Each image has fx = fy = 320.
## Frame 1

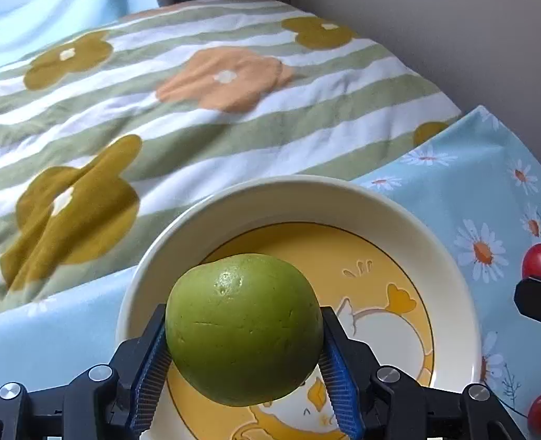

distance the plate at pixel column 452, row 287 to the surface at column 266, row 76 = 58.1 centimeters.
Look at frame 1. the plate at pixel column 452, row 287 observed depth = 17.3 centimeters.
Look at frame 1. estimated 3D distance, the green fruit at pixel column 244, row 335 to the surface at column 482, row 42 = 91.8 centimeters.
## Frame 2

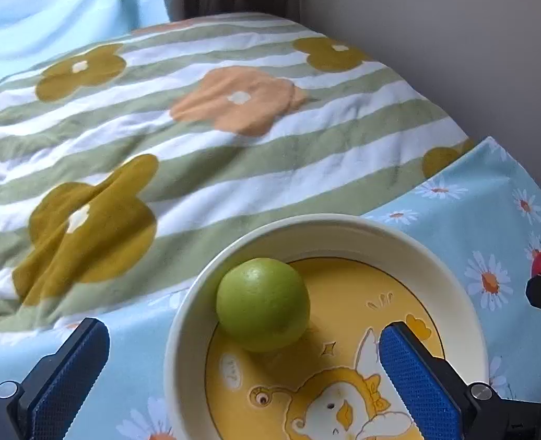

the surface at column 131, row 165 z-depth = 49.1 centimeters.
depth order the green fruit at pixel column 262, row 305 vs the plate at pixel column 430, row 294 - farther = The plate.
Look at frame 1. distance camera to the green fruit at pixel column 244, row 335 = 8.0 centimeters.
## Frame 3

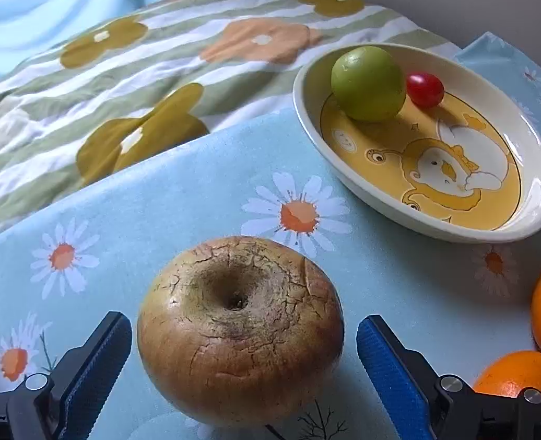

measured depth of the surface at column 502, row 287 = 15.3 centimeters.
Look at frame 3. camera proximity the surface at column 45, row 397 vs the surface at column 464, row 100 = The surface at column 45, row 397.
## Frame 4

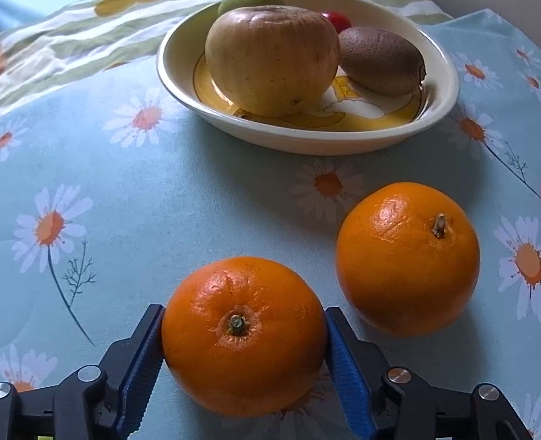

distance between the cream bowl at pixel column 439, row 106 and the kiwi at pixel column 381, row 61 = 4.6 centimeters.
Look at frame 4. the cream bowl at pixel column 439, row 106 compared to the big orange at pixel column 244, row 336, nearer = The big orange.
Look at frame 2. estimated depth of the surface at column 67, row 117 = 58.7 centimeters.
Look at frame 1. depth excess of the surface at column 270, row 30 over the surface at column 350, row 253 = 58.5 centimeters.
